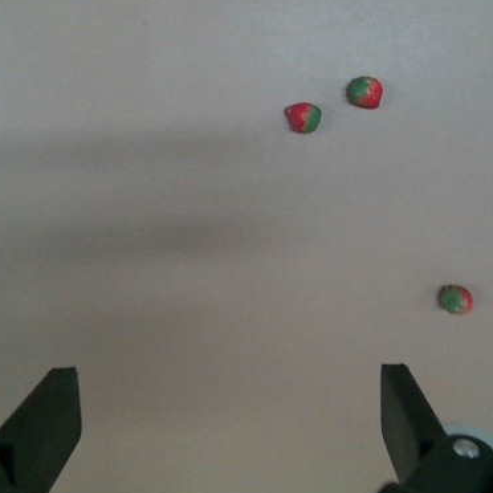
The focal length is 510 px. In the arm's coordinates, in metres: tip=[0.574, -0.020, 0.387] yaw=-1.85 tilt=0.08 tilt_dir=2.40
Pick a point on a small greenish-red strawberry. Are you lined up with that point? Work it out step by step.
Small greenish-red strawberry: at (304, 117)
Spot straight below the gripper: (262, 175)
Gap right in the picture ≈ 0.043 m
Gap up in the picture ≈ 0.062 m
Picture right, in the arm's axes = (cos(yaw), sin(yaw)) = (cos(-1.85), sin(-1.85)) = (-0.276, -0.961)
Picture up, in the arm's axes = (-sin(yaw), cos(yaw)) = (0.961, -0.276)
Move = gap right · picture right + gap up · picture up = 0.043 · (-0.276, -0.961) + 0.062 · (0.961, -0.276) = (0.048, -0.058) m
New position = tip + move = (0.574, -0.020) + (0.048, -0.058) = (0.622, -0.078) m
Distance to move = √(0.048² + (-0.058)²) = 0.075 m
Lined up (within 0.02 m)? 0.075 ≥ 0.02, so no
